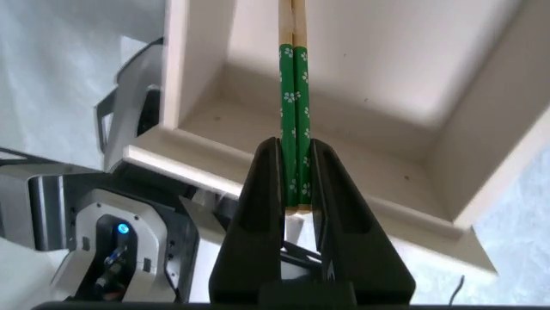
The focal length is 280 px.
Q: Depth reading at the spot at [237, 22]? In centimeters, please. No need to be exact. Say it as you would aloud.
A: Thirty-nine centimetres
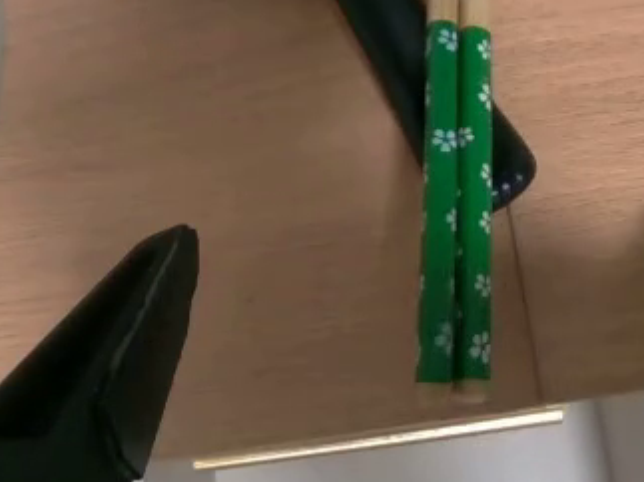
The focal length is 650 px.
Q: Depth reading at the green-tipped chopsticks at [455, 204]? In centimeters, please. No need to be exact. Say it as you would aloud.
A: Fourteen centimetres
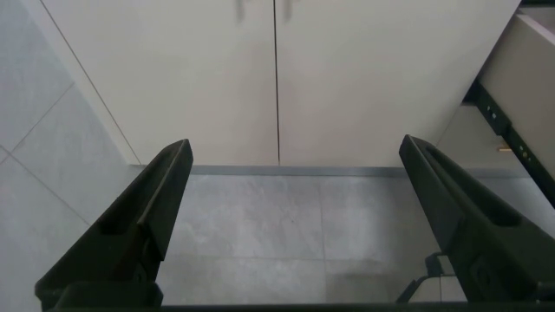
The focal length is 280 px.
Q: Depth reading at the cabinet doors at [173, 70]? In centimeters, please. No need to be exact. Say it as you would aloud.
A: Fifty-six centimetres
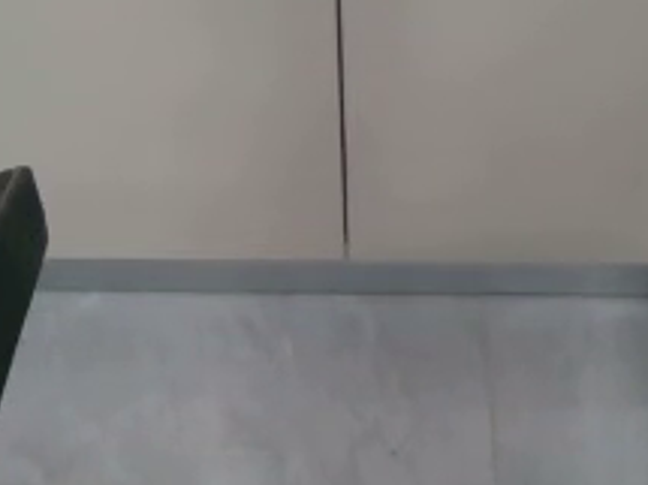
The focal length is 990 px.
Q: Depth reading at the spot at [161, 399]? In centimeters, please. No need to be exact. Say it as you would aloud.
A: Eighty-one centimetres
